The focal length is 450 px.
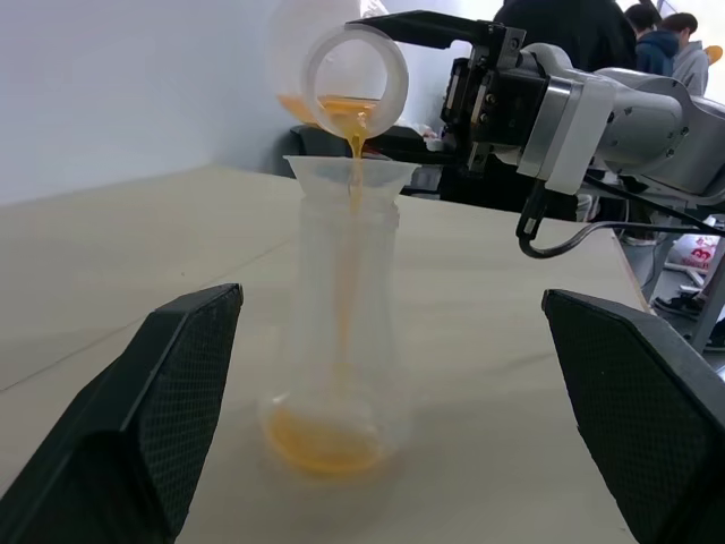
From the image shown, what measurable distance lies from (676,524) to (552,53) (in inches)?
9.14

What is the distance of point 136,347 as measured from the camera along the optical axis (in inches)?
2.66

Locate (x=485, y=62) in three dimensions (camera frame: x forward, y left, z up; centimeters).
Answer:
(21.8, -6.1, 10.4)

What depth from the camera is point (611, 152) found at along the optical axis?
0.786 feet

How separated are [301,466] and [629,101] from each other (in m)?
0.250

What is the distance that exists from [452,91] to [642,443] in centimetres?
22.0

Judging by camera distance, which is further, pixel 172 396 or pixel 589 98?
pixel 589 98

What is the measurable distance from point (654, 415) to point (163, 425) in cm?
7.1

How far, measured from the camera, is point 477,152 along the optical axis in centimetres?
22.8

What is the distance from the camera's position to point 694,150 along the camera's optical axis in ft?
0.800

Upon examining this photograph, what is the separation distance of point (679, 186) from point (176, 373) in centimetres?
28.8

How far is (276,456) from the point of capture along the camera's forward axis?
0.228 m

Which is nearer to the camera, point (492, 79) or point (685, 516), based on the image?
point (685, 516)

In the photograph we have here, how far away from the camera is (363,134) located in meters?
0.203

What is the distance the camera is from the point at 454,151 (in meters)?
0.250

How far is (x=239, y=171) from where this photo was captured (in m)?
0.850

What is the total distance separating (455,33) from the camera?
0.702 feet

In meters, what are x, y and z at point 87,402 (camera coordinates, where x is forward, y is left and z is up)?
(0.059, 0.036, -0.017)

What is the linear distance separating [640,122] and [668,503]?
0.746 ft

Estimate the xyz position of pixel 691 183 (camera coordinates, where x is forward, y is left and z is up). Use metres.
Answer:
(0.250, -0.187, 0.051)

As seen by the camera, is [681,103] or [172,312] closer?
[172,312]
